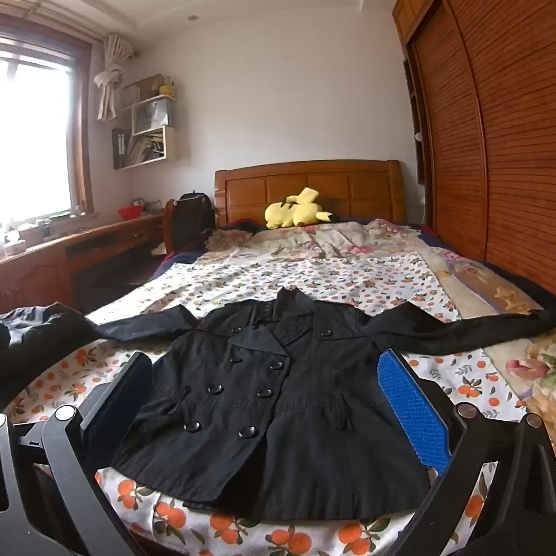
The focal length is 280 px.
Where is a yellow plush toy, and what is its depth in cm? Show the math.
Position in the image: (300, 209)
Edge pixels: (265, 212), (318, 204)
Size in the image = √((318 - 265)² + (212 - 204)²) = 54 px
True size ≈ 38.1 cm
Distance = focal length · true size / size in the image = 280 · 38.1 / 54 = 197.6 cm
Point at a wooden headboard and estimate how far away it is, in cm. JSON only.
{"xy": [361, 189], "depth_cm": 197.2}
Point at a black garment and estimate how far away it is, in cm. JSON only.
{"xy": [267, 415], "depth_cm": 38.8}
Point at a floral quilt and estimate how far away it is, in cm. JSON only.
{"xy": [376, 267], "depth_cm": 108.2}
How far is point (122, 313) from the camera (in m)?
0.873
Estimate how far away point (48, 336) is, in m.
0.511
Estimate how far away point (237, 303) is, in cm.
82.0
